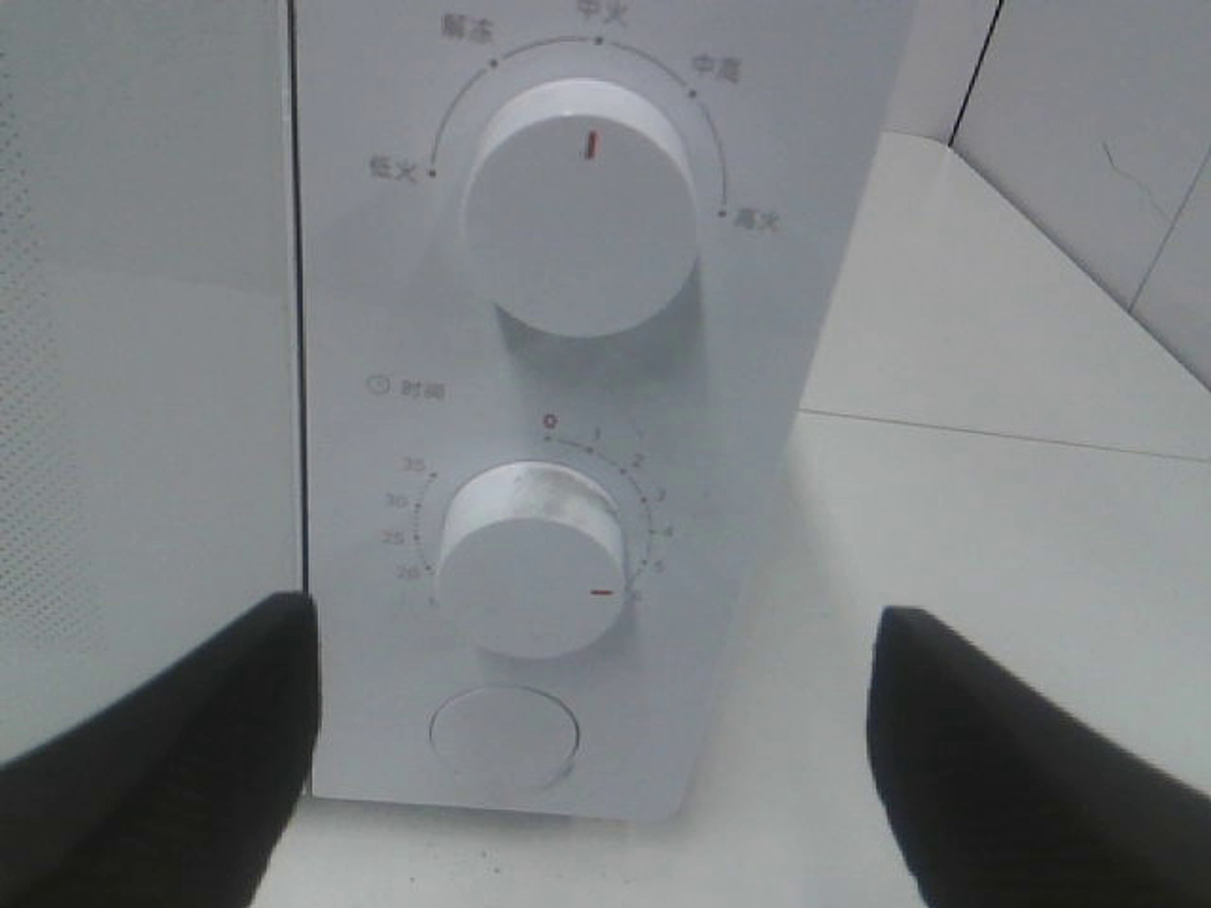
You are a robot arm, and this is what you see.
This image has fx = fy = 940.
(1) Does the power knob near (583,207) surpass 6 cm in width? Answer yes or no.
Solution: No.
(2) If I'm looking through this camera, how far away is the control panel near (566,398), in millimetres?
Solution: 175 mm.
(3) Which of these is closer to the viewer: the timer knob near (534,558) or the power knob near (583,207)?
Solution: The power knob.
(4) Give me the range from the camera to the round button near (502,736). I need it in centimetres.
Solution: 22.0 cm.
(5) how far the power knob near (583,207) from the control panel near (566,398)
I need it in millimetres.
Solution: 44 mm.
